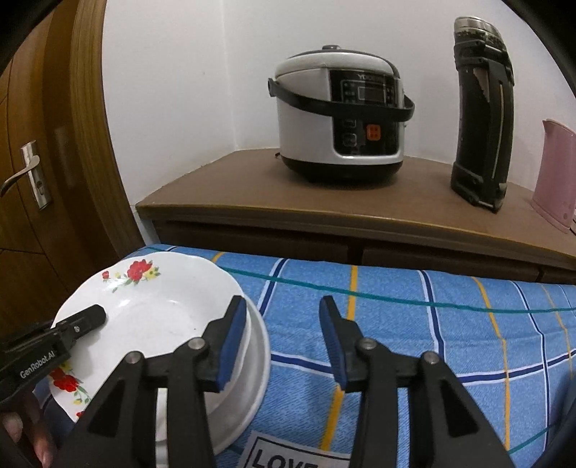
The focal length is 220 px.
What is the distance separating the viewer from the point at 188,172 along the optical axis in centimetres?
46.0

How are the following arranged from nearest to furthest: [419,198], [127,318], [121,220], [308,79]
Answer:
[127,318] → [308,79] → [419,198] → [121,220]

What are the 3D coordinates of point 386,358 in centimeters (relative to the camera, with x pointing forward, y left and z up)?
(6.1, -3.5, -3.8)

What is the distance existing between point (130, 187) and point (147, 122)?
129 mm

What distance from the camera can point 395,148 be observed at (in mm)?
260

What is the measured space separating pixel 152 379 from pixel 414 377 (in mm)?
93

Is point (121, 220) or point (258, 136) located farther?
point (258, 136)

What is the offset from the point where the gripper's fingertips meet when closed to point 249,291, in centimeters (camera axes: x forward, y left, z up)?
(8.0, 3.2, -0.7)

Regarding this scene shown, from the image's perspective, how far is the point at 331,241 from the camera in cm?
25.9

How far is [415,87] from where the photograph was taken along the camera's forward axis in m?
0.37

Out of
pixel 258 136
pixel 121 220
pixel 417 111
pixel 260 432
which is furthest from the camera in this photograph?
pixel 258 136

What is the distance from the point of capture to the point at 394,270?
0.698 feet

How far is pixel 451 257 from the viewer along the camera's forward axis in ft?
0.69

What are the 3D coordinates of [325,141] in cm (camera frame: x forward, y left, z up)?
(25.4, -5.6, 13.3)

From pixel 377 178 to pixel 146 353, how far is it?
34.3 cm

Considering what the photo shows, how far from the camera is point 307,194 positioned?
28.3 cm

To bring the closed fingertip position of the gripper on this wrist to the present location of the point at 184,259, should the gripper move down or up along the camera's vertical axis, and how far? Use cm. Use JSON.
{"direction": "up", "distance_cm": 2.5}

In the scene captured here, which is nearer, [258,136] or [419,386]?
[419,386]

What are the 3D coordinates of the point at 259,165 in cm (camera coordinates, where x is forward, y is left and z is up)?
(44.2, 4.7, 17.2)

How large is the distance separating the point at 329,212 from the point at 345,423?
0.666 feet

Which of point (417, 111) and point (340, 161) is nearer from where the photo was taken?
point (340, 161)

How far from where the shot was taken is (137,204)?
1.091ft

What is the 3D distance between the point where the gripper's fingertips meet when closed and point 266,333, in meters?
0.05

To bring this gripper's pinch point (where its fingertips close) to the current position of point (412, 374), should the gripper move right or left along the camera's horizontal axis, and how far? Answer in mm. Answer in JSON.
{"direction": "right", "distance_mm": 44}

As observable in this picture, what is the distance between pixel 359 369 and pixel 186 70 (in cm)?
58.5

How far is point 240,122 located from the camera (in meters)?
0.58

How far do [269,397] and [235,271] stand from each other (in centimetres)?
13.9
